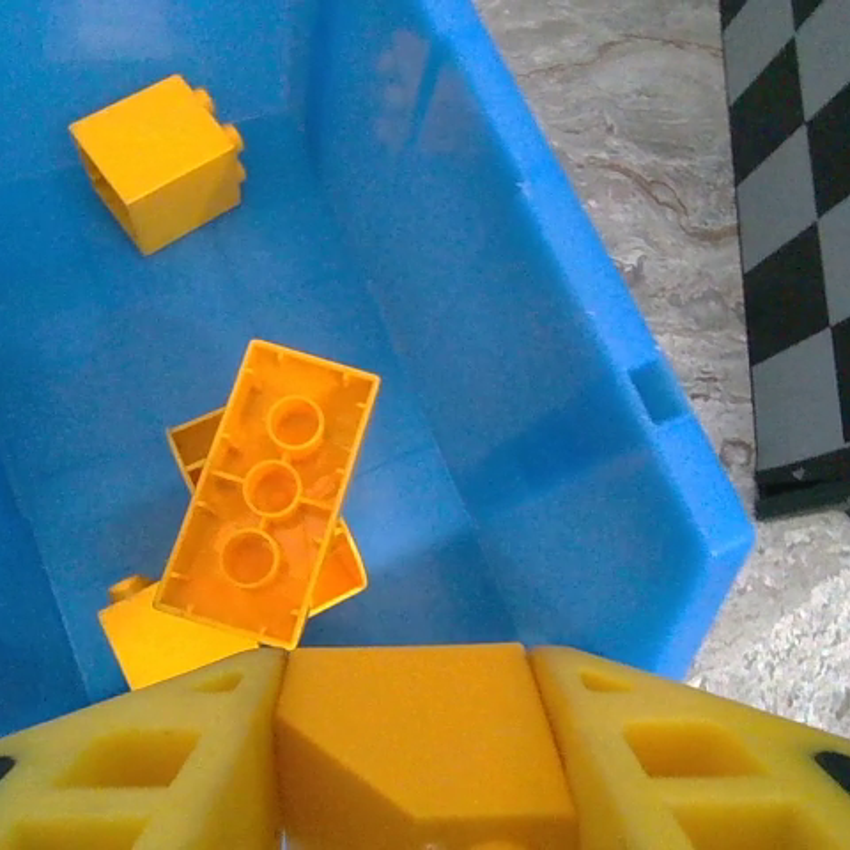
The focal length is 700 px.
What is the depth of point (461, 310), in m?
0.180
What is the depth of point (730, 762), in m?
0.067
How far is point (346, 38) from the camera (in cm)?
18.6
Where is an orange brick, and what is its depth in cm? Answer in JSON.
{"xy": [417, 762], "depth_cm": 7.2}
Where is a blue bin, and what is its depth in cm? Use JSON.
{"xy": [532, 408], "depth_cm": 16.1}
